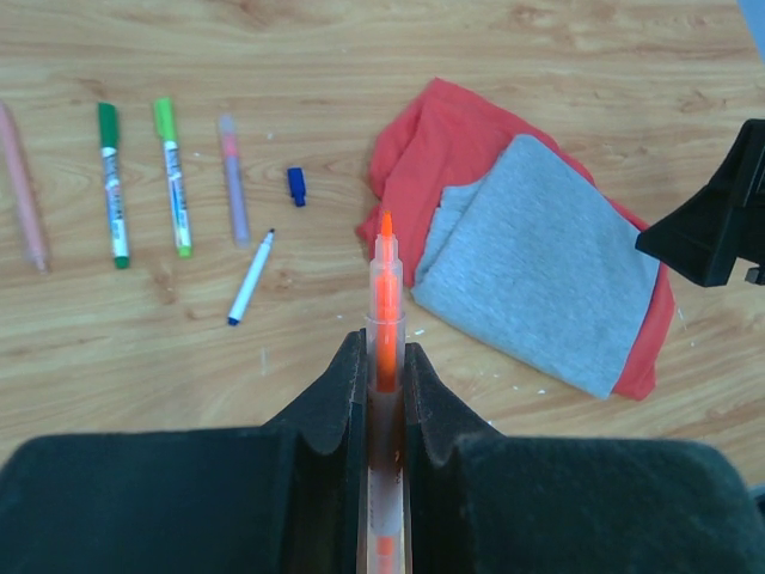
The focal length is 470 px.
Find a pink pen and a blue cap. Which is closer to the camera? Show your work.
Pink pen: at (17, 168), depth ≈ 34.8 cm
Blue cap: at (295, 178), depth ≈ 40.0 cm
Compare the depths: 34.8 < 40.0
Answer: pink pen
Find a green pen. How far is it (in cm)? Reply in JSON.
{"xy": [163, 107], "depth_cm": 38.7}
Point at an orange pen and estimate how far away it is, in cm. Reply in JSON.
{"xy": [386, 335], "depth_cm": 11.4}
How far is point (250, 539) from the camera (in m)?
0.039
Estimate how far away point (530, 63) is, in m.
0.520
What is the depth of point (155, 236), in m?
0.368
